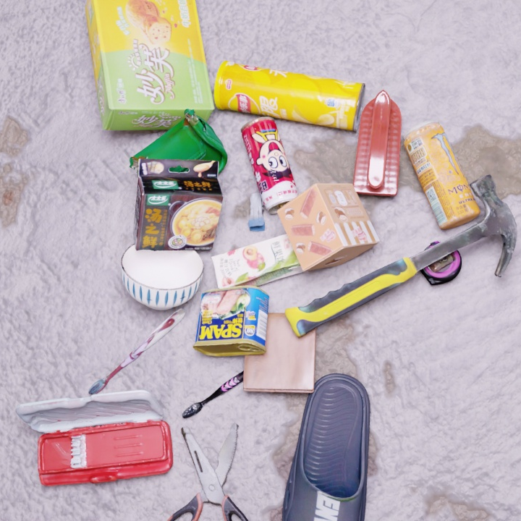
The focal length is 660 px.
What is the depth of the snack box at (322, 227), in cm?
90.7
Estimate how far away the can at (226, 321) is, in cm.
92.3
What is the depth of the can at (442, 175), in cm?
92.2
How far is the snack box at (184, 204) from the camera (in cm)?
92.9
